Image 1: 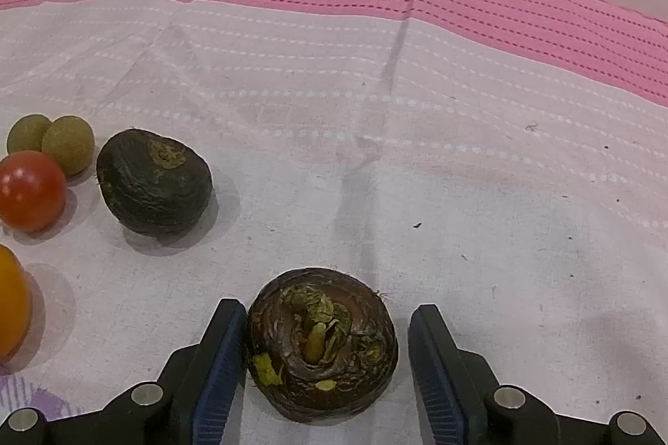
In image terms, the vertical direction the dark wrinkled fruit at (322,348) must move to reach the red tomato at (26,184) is up.
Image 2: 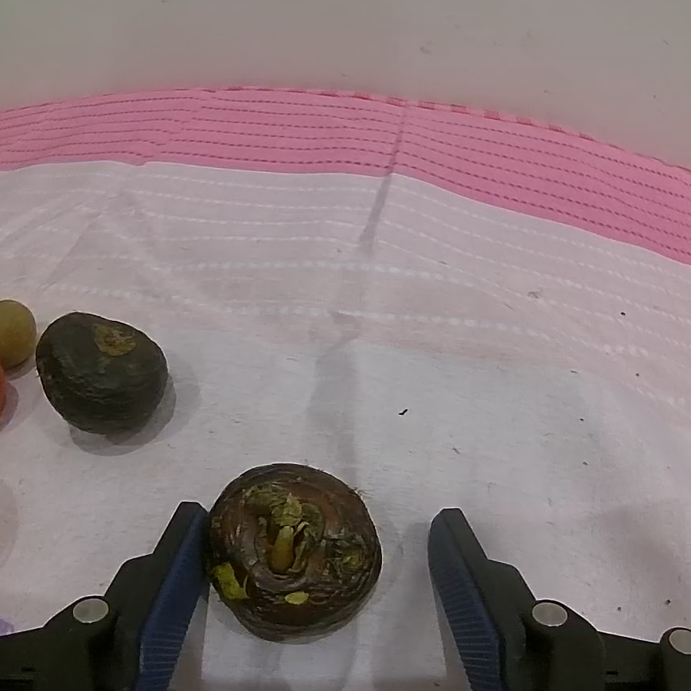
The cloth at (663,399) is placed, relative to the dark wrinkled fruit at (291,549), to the right in this shot.
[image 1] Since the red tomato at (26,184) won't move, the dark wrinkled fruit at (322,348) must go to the left in the image to meet it.
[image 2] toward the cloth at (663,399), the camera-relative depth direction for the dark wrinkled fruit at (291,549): farther
